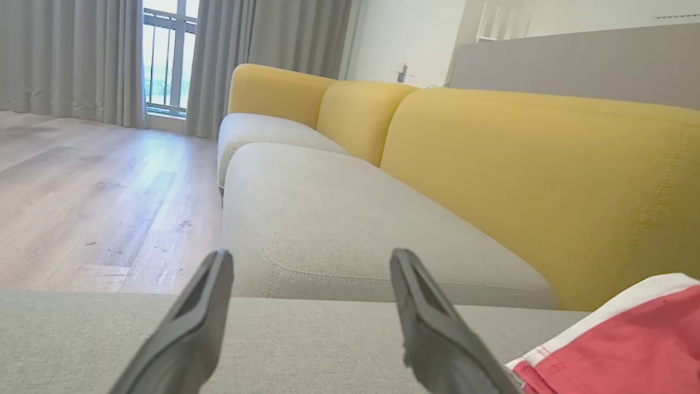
### depth from camera for the surface at column 384, row 108
Reply in plain English.
Roughly 1.74 m.

### depth from camera for the surface at column 397, row 146
Reply in plain English.
Roughly 1.60 m.

### depth from camera for the surface at column 272, row 106
Reply in plain English.
Roughly 2.71 m.

